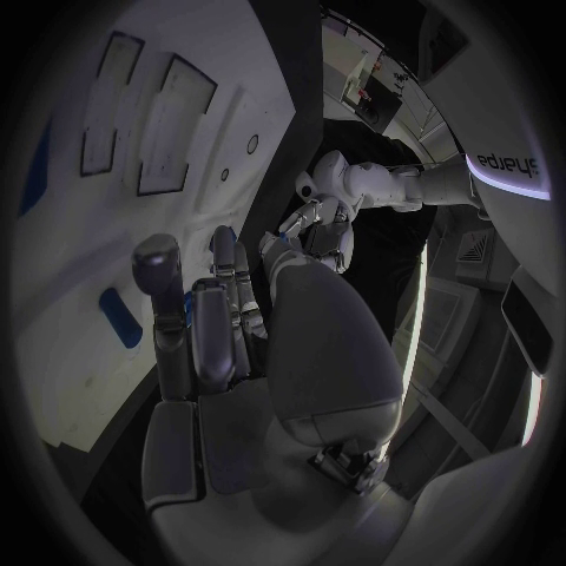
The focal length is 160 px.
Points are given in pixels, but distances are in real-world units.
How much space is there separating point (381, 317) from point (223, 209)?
1.454m

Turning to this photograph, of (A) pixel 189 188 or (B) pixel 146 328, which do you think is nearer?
(A) pixel 189 188

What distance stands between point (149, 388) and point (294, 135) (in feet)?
1.776

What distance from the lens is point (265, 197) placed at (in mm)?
364

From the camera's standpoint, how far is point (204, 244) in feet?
0.688

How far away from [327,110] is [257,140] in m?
1.413

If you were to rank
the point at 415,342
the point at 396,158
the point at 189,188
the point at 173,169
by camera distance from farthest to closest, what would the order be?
the point at 415,342 > the point at 396,158 > the point at 189,188 > the point at 173,169

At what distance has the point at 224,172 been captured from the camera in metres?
0.158

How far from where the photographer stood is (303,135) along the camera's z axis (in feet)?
1.083

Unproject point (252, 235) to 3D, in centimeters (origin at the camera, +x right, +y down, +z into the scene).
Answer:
(-7.5, -10.9, 44.6)

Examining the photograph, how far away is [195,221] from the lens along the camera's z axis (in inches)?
6.43

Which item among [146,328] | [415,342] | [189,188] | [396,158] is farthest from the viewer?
[415,342]

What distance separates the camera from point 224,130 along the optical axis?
11.9 centimetres

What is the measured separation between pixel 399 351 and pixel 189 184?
125.89 inches

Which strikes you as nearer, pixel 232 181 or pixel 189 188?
pixel 189 188

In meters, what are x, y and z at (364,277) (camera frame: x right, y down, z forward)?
(0.696, -0.029, 1.172)

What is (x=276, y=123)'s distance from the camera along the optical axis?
19.4 centimetres

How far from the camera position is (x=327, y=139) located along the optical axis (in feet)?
3.402

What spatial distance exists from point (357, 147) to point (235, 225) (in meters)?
1.318

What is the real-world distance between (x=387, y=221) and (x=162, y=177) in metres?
1.454

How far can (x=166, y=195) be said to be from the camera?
4.20 inches

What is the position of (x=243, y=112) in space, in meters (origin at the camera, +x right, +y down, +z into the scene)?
(-0.036, -0.138, 0.123)
